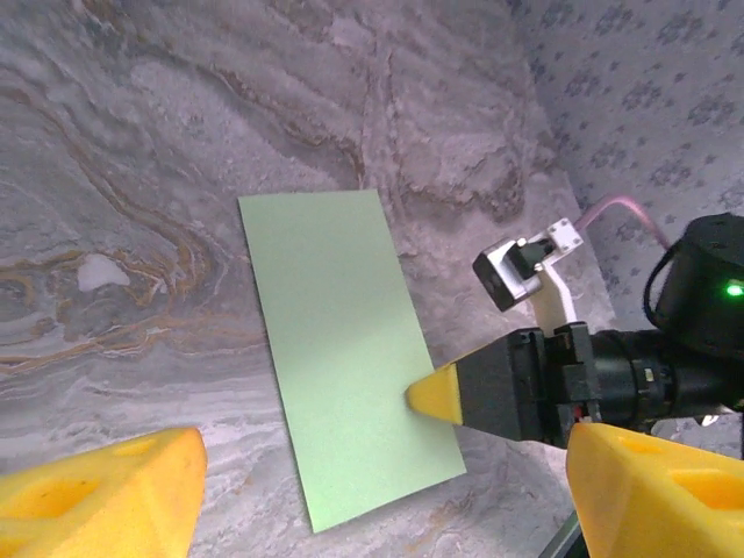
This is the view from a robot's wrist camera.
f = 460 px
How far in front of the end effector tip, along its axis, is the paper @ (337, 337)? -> I'd say 18.4 centimeters.
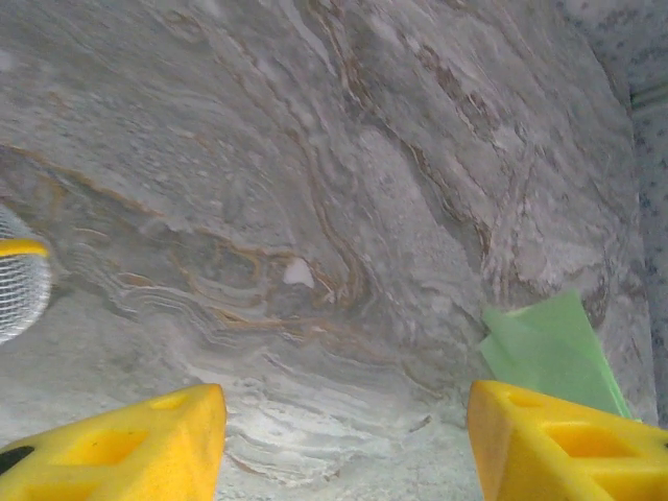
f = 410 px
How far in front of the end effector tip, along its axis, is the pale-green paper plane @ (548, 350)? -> I'd say 20.0 centimeters.
